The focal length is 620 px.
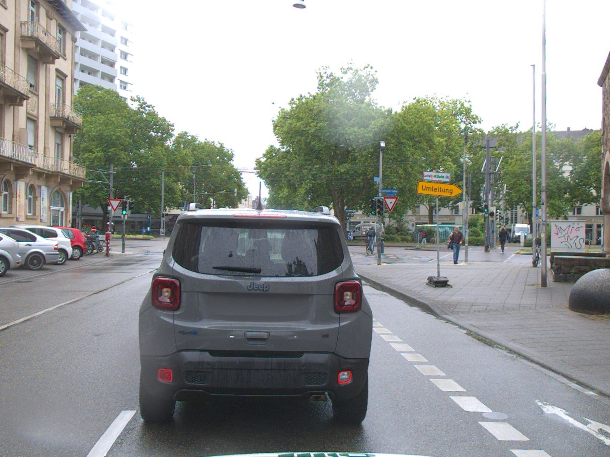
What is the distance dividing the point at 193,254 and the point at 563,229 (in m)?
40.2

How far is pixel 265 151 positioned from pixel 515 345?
69876 mm

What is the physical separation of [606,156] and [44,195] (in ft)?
107

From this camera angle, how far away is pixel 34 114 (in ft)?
124

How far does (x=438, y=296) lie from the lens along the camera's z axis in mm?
14103

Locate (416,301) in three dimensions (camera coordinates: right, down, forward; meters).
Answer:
(2.53, 1.59, 14.01)

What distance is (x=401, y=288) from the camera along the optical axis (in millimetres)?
15956

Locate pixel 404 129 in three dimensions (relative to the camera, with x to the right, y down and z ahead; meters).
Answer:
(11.50, -10.98, 71.46)

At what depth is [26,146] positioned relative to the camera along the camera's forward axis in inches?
1392

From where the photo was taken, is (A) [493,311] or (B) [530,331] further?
(A) [493,311]

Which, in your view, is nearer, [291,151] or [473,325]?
[473,325]

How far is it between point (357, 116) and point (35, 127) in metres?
42.7

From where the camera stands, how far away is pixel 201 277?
4305 millimetres

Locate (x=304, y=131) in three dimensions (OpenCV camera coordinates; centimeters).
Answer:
(-12, -1095, 7309)

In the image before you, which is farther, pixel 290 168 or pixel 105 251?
pixel 290 168

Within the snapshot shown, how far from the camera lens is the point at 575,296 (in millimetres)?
11598

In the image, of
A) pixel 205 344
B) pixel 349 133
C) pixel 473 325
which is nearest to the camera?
pixel 205 344

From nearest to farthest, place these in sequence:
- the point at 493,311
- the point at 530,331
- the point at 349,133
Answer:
the point at 530,331, the point at 493,311, the point at 349,133

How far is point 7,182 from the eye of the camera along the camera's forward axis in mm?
34191

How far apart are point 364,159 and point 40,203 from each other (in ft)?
143

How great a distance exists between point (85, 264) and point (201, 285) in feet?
79.2

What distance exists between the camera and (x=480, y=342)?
9.01 metres

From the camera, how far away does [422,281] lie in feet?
58.7
